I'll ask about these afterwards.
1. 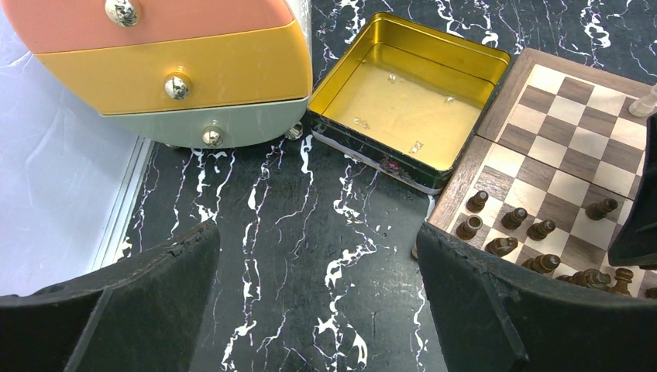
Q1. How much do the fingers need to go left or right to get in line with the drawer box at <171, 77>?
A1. Left 4.9 inches.

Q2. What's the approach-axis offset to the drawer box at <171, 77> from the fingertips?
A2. 6.7 inches.

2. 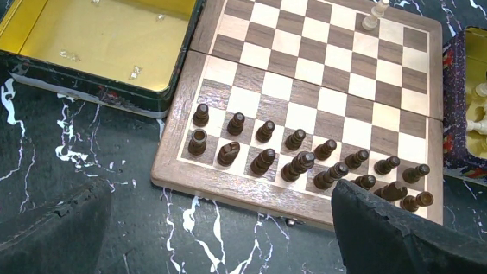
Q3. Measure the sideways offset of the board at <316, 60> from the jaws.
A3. Right 4.0 inches.

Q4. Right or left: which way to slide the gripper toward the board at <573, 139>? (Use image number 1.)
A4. Right.

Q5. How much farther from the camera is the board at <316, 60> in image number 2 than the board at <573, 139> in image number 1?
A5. 2.9 inches.

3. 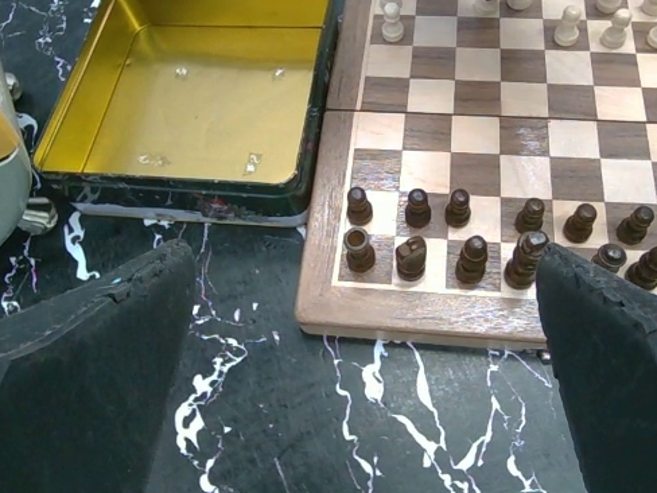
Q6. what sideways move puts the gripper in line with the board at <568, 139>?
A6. Right 4.9 inches.

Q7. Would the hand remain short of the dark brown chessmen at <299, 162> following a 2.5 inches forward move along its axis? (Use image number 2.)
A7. Yes.

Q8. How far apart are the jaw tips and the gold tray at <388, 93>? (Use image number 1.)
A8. 12.3 inches.

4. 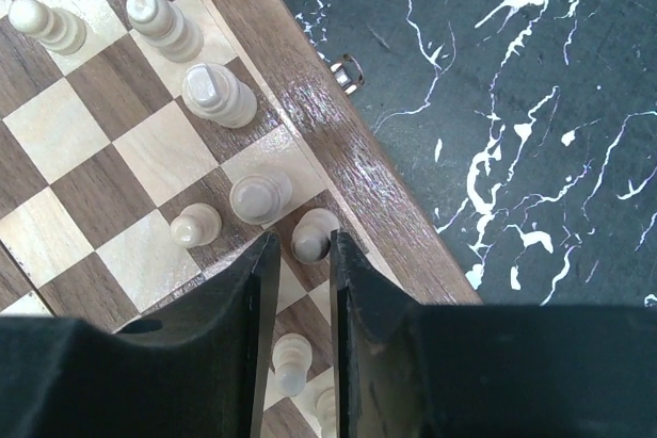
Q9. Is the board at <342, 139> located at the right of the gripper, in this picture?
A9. Yes.

